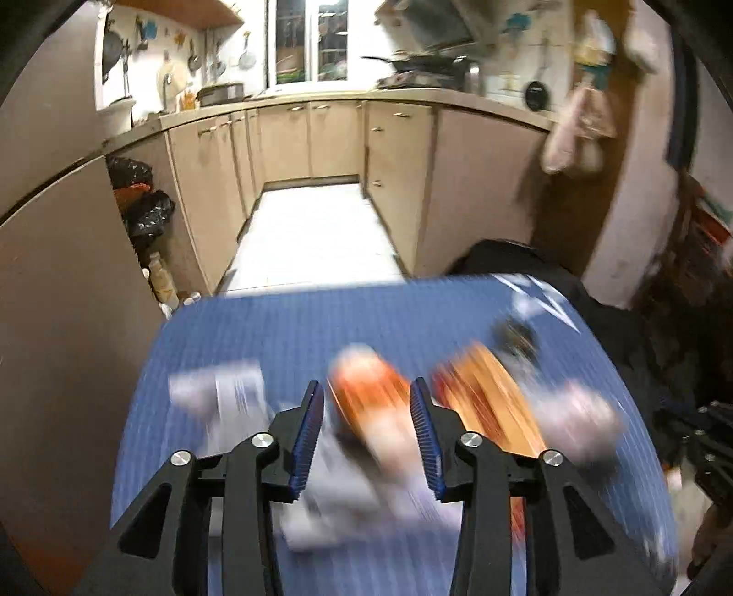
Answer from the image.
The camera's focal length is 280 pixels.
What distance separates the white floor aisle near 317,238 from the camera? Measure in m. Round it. Roughly 1.50 m.
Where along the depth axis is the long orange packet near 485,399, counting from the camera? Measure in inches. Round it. The long orange packet near 485,399 sits about 8 in away.
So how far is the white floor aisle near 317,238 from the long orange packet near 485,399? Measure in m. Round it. Just about 1.43 m.
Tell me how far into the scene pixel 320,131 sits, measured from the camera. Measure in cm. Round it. Maybe 185 cm.
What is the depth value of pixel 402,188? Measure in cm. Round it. I'd say 108 cm.
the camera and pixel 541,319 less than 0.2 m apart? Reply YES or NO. NO.
